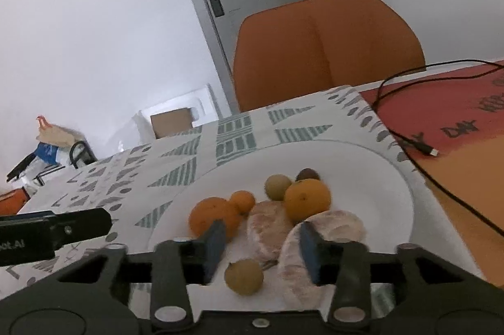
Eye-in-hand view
the small orange @ <307, 198> how wide
0.038 m

Estimate depth: the small orange @ <307, 198>.
0.230 m

